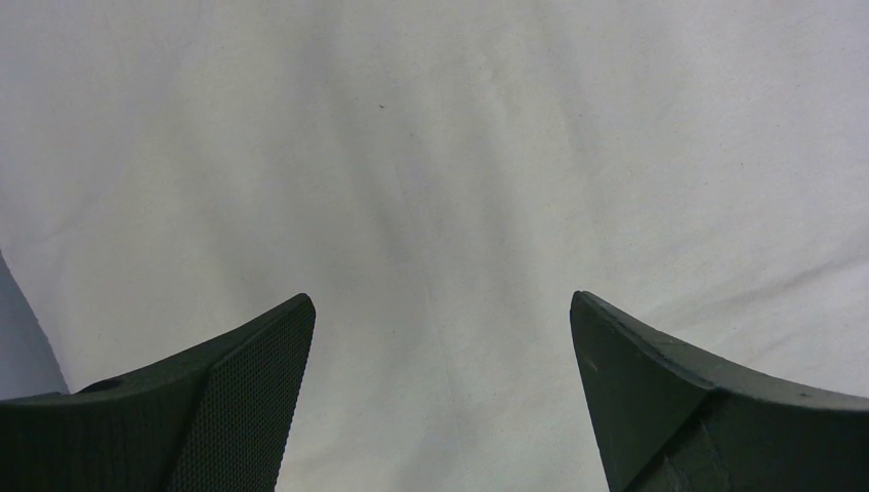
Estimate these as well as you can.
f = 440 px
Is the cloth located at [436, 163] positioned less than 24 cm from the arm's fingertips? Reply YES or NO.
YES.
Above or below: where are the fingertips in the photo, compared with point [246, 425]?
Above.
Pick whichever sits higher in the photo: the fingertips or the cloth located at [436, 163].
The cloth located at [436, 163].
